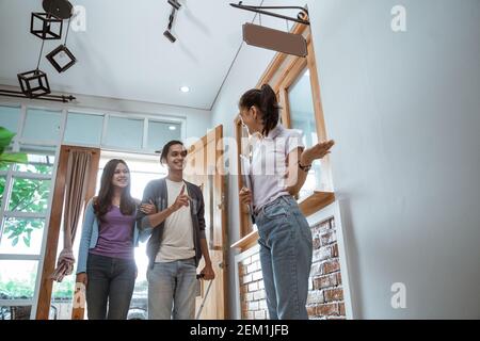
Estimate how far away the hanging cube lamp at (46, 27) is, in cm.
293.4
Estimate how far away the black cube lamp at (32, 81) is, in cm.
341.2
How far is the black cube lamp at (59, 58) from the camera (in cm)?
327.0
